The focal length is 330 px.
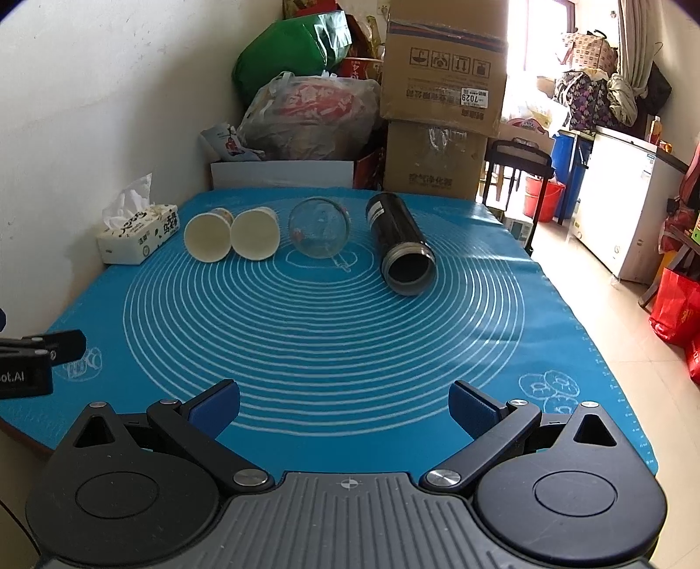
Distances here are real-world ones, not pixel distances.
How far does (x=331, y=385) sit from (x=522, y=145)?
0.791 metres

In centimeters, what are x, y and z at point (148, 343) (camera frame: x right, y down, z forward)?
(-20.8, 3.7, 28.9)

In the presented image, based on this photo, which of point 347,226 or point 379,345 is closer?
point 379,345

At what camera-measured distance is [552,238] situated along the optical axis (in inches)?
73.07

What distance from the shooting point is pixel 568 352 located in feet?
0.981

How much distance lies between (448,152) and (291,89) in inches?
16.58

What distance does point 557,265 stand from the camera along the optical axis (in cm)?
153.7

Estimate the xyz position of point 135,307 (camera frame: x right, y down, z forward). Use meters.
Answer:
(-0.263, 0.000, 0.336)

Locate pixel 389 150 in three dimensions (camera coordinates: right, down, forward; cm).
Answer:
(9.2, -37.6, 71.7)

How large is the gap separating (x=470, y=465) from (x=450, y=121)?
0.693 m

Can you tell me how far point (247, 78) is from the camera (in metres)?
0.724

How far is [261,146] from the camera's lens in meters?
0.715

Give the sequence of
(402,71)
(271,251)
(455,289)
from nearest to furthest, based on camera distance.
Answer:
1. (455,289)
2. (271,251)
3. (402,71)

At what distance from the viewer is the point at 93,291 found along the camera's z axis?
1.178ft

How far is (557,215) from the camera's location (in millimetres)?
2079

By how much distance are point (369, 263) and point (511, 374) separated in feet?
0.768

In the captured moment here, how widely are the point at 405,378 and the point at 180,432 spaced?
0.734 feet

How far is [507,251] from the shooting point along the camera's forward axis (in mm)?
491

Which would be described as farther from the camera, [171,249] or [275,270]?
[171,249]

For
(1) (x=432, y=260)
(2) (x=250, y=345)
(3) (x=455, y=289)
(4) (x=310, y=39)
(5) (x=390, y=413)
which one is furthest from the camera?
(4) (x=310, y=39)

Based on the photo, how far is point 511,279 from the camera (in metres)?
0.421

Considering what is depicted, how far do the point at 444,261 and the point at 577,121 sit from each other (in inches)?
84.33

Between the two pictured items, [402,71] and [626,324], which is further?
[626,324]
